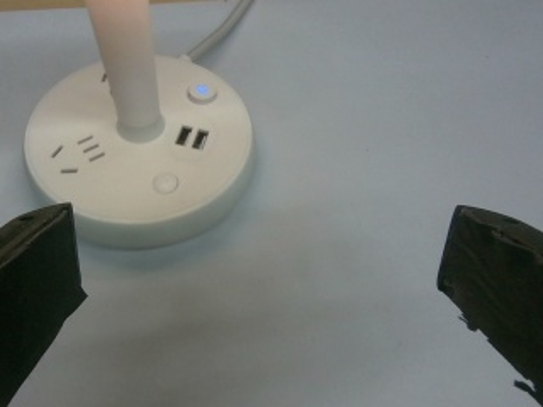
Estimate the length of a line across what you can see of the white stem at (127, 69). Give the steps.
Physical span ~ 2.1 cm
Edges: (105, 72), (156, 66)
Apparent span = sqrt((156 - 105)**2 + (72 - 66)**2) = 51 px
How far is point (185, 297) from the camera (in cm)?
17.7
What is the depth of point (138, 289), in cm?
17.8
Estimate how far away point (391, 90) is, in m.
0.262
